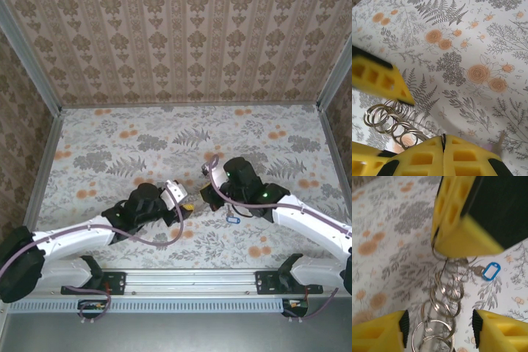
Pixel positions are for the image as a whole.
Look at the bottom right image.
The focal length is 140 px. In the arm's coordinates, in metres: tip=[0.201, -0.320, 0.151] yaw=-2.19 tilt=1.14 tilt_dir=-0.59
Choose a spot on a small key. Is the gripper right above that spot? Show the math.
Small key: at (477, 270)
Going straight down, the gripper lands at: (447, 350)
Gap right in the image ≈ 0.064 m
Gap up in the image ≈ 0.132 m
Image right, in the arm's axes = (cos(yaw), sin(yaw)) = (cos(-2.19), sin(-2.19)) = (-0.580, -0.814)
Image up, in the arm's axes = (-sin(yaw), cos(yaw)) = (0.814, -0.580)
Move = gap right * image right + gap up * image up = 0.064 * (-0.580, -0.814) + 0.132 * (0.814, -0.580) = (0.070, -0.129) m
Goal = tip + move = (0.201, -0.320) + (0.070, -0.129) = (0.271, -0.449) m
Length of the move = sqrt(0.070^2 + (-0.129)^2) = 0.147 m
Lined up (within 0.02 m)? 0.147 >= 0.02, so no
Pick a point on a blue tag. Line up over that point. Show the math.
Blue tag: at (491, 271)
Going straight down, the gripper lands at: (447, 350)
Gap right in the image ≈ 0.090 m
Gap up in the image ≈ 0.129 m
Image right, in the arm's axes = (cos(yaw), sin(yaw)) = (cos(-2.19), sin(-2.19)) = (-0.580, -0.814)
Image up, in the arm's axes = (-sin(yaw), cos(yaw)) = (0.814, -0.580)
Move = gap right * image right + gap up * image up = 0.090 * (-0.580, -0.814) + 0.129 * (0.814, -0.580) = (0.053, -0.148) m
Goal = tip + move = (0.201, -0.320) + (0.053, -0.148) = (0.254, -0.468) m
Length of the move = sqrt(0.053^2 + (-0.148)^2) = 0.157 m
Already lined up (within 0.02 m)? 0.157 >= 0.02, so no
